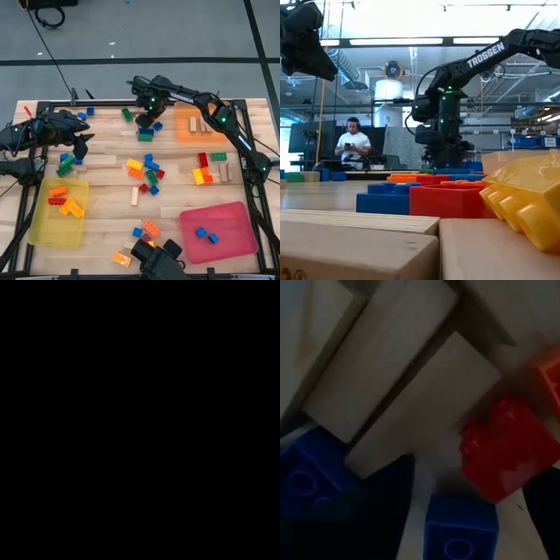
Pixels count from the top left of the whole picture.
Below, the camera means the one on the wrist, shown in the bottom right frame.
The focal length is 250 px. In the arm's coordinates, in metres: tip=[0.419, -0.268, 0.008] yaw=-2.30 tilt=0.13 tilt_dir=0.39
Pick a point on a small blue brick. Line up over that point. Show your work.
Small blue brick: at (462, 528)
Spot straight below the gripper: (469, 463)
Offset right in the image ≈ -0.001 m
Offset up in the image ≈ -0.025 m
Image right, in the arm's axes = (cos(yaw), sin(yaw)) = (cos(-2.30), sin(-2.30)) = (-0.666, -0.746)
Image up, in the arm's axes = (-sin(yaw), cos(yaw)) = (0.746, -0.666)
Move = offset right × image right + offset up × image up = -0.001 × (-0.666, -0.746) + (-0.025) × (0.746, -0.666) = (-0.018, 0.017) m
New position = tip + move = (0.419, -0.268) + (-0.018, 0.017) = (0.401, -0.251) m
Length of the move = √((-0.018)² + 0.017²) = 0.025 m
Already lined up (within 0.02 m)? 0.025 ≥ 0.02, so no
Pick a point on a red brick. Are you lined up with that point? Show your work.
Red brick: at (509, 450)
Spot straight below the gripper: (469, 463)
Offset right in the image ≈ 0.014 m
Offset up in the image ≈ 0.015 m
Image right, in the arm's axes = (cos(yaw), sin(yaw)) = (cos(-2.30), sin(-2.30)) = (-0.666, -0.746)
Image up, in the arm's axes = (-sin(yaw), cos(yaw)) = (0.746, -0.666)
Move = offset right × image right + offset up × image up = 0.014 × (-0.666, -0.746) + 0.015 × (0.746, -0.666) = (0.002, -0.020) m
New position = tip + move = (0.419, -0.268) + (0.002, -0.020) = (0.421, -0.288) m
Length of the move = √(0.002² + (-0.020)²) = 0.02010 m
Lined up (within 0.02 m)? 0.02010 ≥ 0.02, so no
